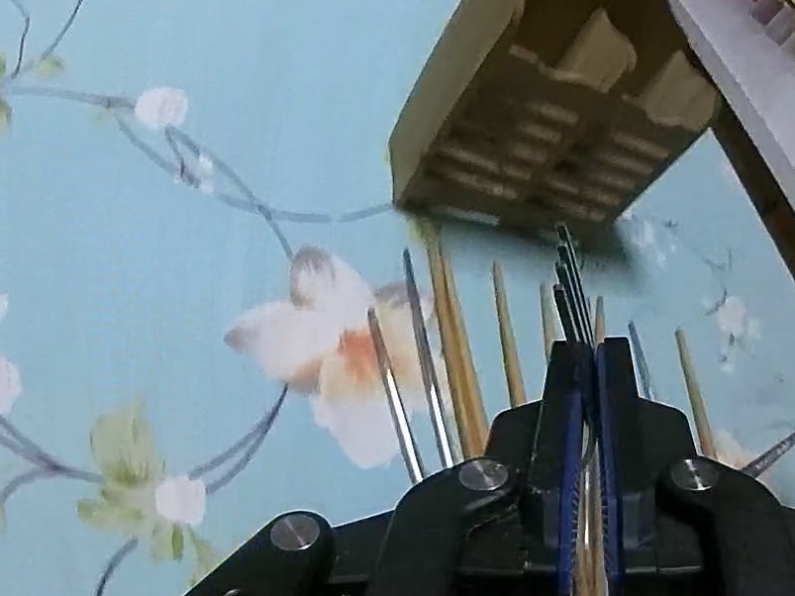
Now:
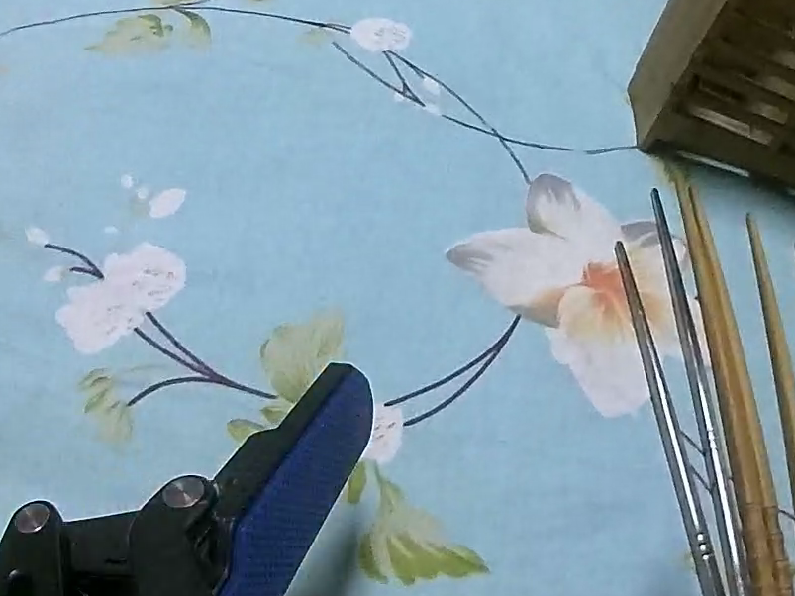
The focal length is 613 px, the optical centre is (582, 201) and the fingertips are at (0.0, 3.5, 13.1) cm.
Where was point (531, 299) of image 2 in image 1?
[295, 371]
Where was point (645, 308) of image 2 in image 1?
[394, 368]
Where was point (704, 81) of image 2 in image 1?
[451, 150]
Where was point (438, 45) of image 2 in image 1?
[213, 113]
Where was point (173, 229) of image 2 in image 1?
[4, 335]
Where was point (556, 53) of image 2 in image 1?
[324, 110]
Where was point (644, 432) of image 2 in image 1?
[395, 478]
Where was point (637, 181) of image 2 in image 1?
[389, 243]
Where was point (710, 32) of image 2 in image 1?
[454, 110]
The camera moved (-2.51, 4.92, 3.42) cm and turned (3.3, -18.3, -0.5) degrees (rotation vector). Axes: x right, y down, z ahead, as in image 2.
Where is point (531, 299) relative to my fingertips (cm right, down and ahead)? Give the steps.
In image 1: (295, 371)
Lens distortion: too large to triangulate
Estimated depth ~ 21.7 cm
Right of the camera = (x - centre x) * depth / focal length = (531 - 582) * 21.7 / 613 = -1.8 cm
Down from the camera = (y - centre y) * depth / focal length = (299 - 201) * 21.7 / 613 = 3.5 cm
From the fingertips = (right, down, depth) - fingertips = (-1.8, 3.5, 21.7) - (0.0, 3.5, 13.1) = (-1.8, 0.0, 8.6) cm
Between the fingers? no
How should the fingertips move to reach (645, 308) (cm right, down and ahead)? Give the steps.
In image 1: (394, 368)
Lens distortion: too large to triangulate
Estimated depth ~ 23.7 cm
Right of the camera = (x - centre x) * depth / focal length = (645 - 582) * 23.7 / 613 = 2.4 cm
Down from the camera = (y - centre y) * depth / focal length = (308 - 201) * 23.7 / 613 = 4.1 cm
From the fingertips = (right, down, depth) - fingertips = (2.4, 4.1, 23.7) - (0.0, 3.5, 13.1) = (2.4, 0.6, 10.6) cm
Between the fingers? no
